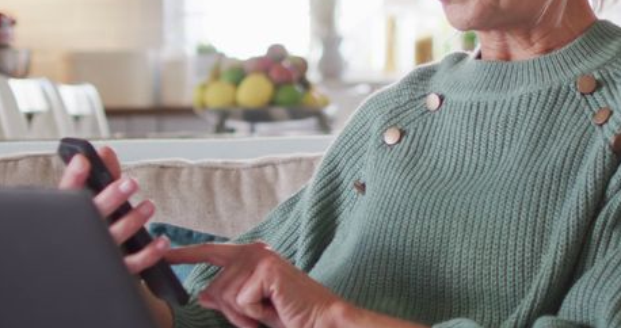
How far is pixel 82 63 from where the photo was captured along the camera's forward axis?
6.74m

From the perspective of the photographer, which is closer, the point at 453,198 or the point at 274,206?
the point at 453,198

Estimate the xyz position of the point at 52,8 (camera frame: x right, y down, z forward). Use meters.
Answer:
(-1.12, -0.68, 6.90)

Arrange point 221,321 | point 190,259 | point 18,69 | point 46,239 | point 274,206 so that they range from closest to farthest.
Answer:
point 46,239
point 190,259
point 221,321
point 274,206
point 18,69

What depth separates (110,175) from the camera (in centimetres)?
130

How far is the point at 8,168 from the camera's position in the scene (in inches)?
79.4

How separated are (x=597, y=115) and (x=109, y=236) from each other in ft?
2.05

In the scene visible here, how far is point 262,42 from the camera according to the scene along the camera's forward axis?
277 inches

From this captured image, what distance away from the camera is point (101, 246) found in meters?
0.91

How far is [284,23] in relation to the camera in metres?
7.07

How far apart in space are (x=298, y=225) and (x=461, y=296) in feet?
0.95

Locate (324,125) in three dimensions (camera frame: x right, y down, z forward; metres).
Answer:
(0.04, -0.10, 4.06)

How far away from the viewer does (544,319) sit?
4.23 ft

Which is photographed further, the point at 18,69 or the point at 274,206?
the point at 18,69

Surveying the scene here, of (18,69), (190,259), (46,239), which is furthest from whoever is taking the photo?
(18,69)

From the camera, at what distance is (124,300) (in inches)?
36.2

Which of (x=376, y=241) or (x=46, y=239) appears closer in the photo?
(x=46, y=239)

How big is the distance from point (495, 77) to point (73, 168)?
0.46 metres

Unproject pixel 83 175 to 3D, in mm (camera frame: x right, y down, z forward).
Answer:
(-182, 9, 1276)

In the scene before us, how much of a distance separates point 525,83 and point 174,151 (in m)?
0.87

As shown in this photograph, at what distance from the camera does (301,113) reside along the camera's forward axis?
3776 mm

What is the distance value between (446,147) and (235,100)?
2.34 metres

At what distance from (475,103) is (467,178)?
90 millimetres
